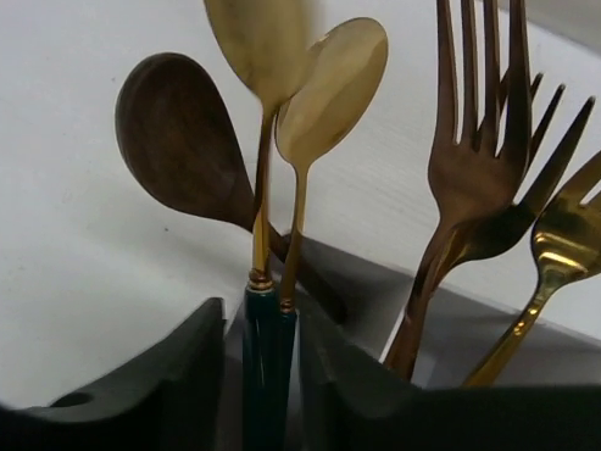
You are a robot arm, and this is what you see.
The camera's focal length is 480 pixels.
Query: Nearer to camera: the spot at (46, 37), or the spot at (594, 216)?
Result: the spot at (594, 216)
Query: Guess how far the spot at (182, 312) is from the lens. Measure in cm. Say it as you would aloud.
Result: twenty-three centimetres
Query: Camera distance of the spot at (89, 316), in cm? Say it as you would aloud.
Result: twenty-two centimetres
